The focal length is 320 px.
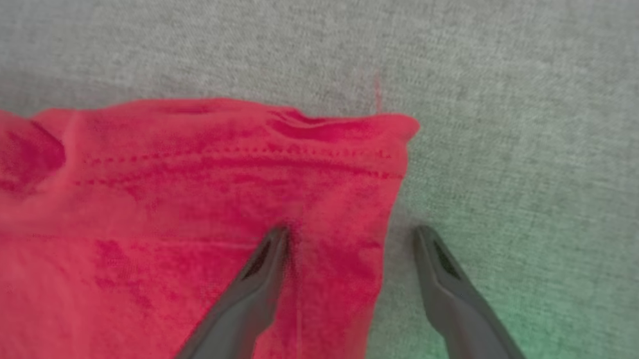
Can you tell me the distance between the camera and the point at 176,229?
105 mm

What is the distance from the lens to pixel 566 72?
0.306 feet

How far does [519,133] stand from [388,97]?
0.139 ft

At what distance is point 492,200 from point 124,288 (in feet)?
0.391

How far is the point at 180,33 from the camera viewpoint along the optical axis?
0.115 metres

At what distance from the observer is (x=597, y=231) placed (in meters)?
0.088

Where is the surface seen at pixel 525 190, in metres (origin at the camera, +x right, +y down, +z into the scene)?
(0.062, 0.003, 0.091)

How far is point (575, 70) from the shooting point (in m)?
0.093

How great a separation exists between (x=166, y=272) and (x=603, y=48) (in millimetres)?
155

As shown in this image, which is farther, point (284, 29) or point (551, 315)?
point (284, 29)

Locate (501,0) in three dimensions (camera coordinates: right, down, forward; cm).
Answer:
(5.9, -5.8, 9.8)

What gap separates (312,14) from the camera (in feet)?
0.355

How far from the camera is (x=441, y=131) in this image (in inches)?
3.85

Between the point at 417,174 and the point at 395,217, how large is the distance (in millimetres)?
15

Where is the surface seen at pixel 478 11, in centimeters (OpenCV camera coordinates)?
(5.1, -5.5, 9.9)

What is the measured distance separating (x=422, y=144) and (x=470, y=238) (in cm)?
3.2

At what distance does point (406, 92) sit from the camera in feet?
0.333

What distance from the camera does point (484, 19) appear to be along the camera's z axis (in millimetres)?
99
